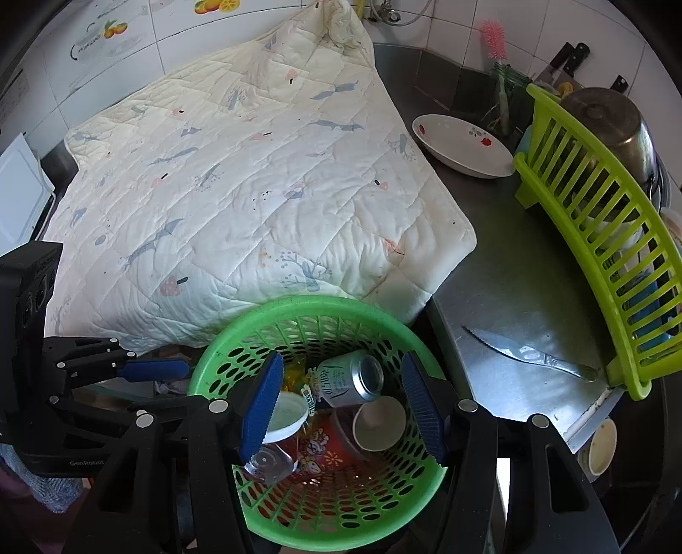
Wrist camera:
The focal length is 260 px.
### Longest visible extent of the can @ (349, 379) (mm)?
89

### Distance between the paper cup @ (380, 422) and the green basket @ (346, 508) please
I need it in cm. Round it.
12

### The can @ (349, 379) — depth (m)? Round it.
0.28

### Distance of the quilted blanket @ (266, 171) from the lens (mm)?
311

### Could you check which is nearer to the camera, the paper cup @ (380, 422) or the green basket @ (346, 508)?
green basket

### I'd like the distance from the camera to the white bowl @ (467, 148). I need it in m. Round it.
0.37

